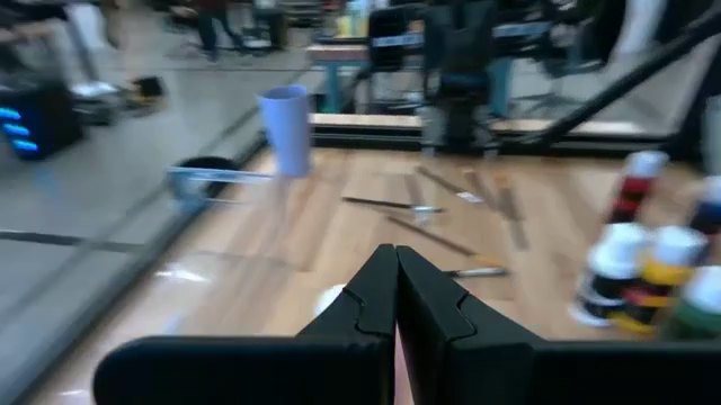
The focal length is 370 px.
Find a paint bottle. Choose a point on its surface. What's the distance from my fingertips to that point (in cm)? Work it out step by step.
Where the fingertips would meet: at (396, 269), depth ≈ 11.0 cm
Paint bottle: at (679, 245), depth ≈ 27.9 cm
Ahead = object depth - fingertip depth = 27.9 - 11.0 = 16.9 cm
Right of the fingertips ≈ 23.5 cm
Down from the fingertips ≈ 1.2 cm
Total distance = √(ahead² + right² + down²) = √(16.9² + 23.5² + 1.2²) = 29.0 cm
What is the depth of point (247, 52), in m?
5.260
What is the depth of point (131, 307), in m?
0.372
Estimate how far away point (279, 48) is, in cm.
540.6
